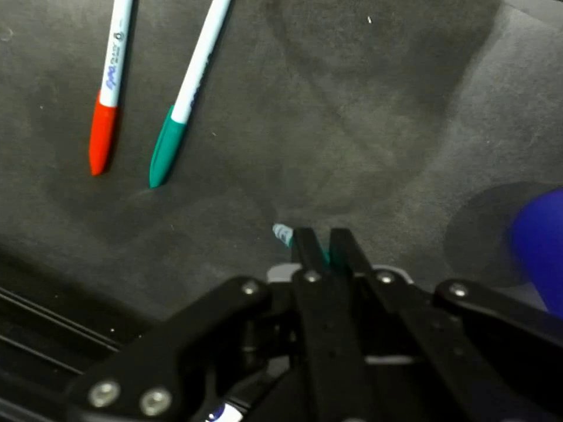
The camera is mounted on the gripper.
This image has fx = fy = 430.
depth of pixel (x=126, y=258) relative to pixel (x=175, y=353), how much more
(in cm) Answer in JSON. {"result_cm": 23.0}
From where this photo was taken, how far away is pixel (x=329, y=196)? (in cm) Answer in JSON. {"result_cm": 29.1}
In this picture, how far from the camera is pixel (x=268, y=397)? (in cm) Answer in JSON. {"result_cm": 8.5}
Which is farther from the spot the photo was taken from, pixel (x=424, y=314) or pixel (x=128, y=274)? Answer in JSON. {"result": "pixel (x=128, y=274)"}
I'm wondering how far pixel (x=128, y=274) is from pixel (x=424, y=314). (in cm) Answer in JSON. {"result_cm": 27.3}
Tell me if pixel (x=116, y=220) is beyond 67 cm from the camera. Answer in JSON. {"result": false}
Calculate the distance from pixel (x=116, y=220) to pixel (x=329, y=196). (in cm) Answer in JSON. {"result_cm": 15.5}
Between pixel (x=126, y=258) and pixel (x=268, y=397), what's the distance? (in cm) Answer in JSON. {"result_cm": 26.4}
